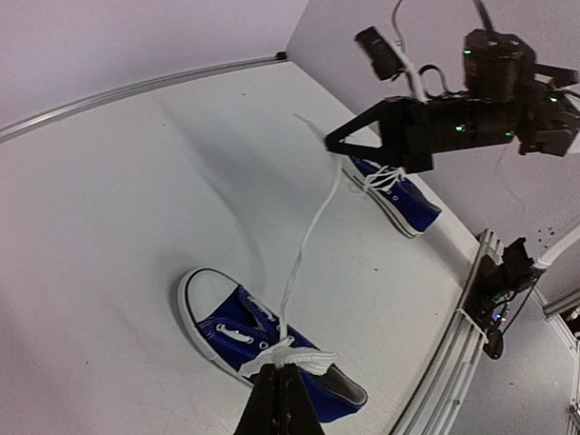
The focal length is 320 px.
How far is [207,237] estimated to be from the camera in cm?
43.9

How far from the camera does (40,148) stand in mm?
392

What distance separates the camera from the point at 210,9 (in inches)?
21.94

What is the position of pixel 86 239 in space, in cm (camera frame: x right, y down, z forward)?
(-26.1, 3.0, 36.0)

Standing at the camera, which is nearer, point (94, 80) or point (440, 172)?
point (94, 80)

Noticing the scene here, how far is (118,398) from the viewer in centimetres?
27.9

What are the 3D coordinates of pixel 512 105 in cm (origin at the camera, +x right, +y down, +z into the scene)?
(22.4, -11.0, 25.9)

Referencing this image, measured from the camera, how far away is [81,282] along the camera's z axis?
32.9 centimetres

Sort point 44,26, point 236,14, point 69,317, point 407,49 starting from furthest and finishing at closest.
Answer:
1. point 407,49
2. point 236,14
3. point 44,26
4. point 69,317

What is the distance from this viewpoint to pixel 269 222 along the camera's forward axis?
19.53 inches

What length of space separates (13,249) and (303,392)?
1.382 ft

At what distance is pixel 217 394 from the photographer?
1.075 feet

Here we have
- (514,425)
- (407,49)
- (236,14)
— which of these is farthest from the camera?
(407,49)

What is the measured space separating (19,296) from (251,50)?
75.5 centimetres

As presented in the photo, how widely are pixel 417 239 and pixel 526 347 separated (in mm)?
384

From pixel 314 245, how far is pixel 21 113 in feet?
1.822

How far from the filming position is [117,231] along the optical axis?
0.386 m

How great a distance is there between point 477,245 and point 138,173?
2.469 ft

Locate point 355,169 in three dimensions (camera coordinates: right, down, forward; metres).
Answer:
(0.128, -0.092, 0.617)

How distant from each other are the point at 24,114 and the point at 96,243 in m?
0.301

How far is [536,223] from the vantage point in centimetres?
63.4

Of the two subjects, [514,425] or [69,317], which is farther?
[514,425]

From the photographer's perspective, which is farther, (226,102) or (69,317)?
(226,102)
